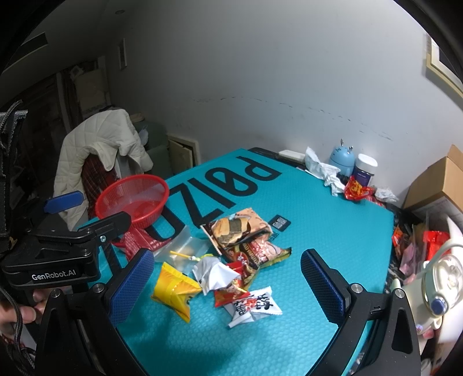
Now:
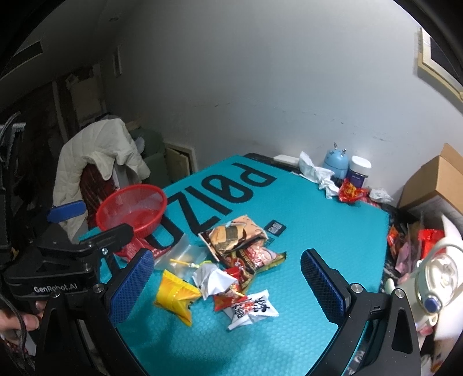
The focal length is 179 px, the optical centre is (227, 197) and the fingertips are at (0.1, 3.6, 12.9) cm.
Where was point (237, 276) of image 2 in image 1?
[240, 271]
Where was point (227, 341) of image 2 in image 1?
[227, 339]
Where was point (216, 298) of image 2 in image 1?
[217, 294]
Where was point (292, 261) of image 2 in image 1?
[296, 258]
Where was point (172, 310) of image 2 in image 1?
[170, 305]
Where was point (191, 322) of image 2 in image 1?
[189, 318]
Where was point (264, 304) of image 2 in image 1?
[268, 301]
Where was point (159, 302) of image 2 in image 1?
[156, 296]
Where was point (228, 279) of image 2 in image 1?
[230, 274]
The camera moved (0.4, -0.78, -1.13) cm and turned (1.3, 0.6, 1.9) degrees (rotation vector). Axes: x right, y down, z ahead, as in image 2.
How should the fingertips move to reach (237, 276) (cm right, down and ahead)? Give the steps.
In image 1: (240, 271)
Lens distortion: small
Without the rotation = (240, 271) rotated by (-1.3, -0.6, -1.9) degrees = (241, 275)
Disparity in x = 241 − 237 = 4 px, too small to triangulate
Estimated depth ≈ 25.7 cm
Right of the camera ≈ 1.5 cm
Down from the camera ≈ 12.2 cm
From the fingertips = (right, down, depth) − fingertips = (1.5, 12.2, 25.7) − (0.1, 3.6, 12.9) = (1.4, 8.6, 12.8) cm
Between the fingers? no
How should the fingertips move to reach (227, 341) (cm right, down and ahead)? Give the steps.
In image 1: (227, 339)
Lens distortion: too large to triangulate
Estimated depth ≈ 19.1 cm
Right of the camera ≈ 0.0 cm
Down from the camera ≈ 20.2 cm
From the fingertips = (right, down, depth) − fingertips = (0.0, 20.2, 19.1) − (0.1, 3.6, 12.9) = (-0.1, 16.6, 6.2) cm
Between the fingers? no
